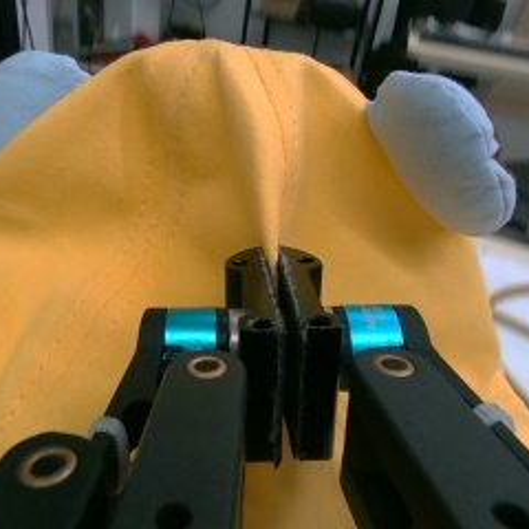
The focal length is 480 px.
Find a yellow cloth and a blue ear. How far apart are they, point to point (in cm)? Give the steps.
Yellow cloth: pixel (206, 157), depth ≈ 14.3 cm
Blue ear: pixel (428, 120), depth ≈ 13.7 cm
Offset across the image ≈ 6.5 cm
Depth offset = 14.3 - 13.7 = 0.6 cm
Total distance = sqrt(offset across the image^2 + depth offset^2) = sqrt(6.5^2 + 0.6^2) = 6.5 cm
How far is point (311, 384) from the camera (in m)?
0.081
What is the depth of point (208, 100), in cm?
13.8
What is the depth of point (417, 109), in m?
0.138
